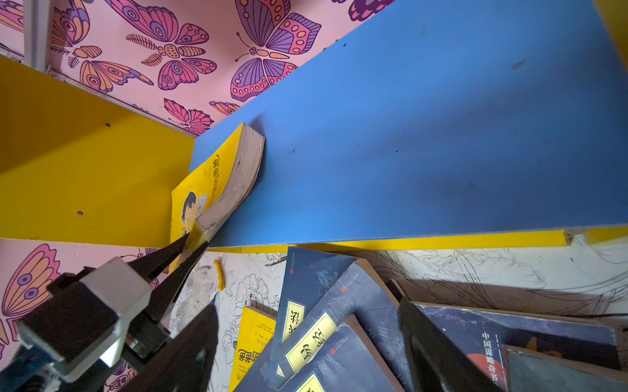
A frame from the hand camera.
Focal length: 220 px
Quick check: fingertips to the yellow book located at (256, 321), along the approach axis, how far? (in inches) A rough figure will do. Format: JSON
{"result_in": 8}

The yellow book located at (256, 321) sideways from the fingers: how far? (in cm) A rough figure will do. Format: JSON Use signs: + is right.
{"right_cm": -10}

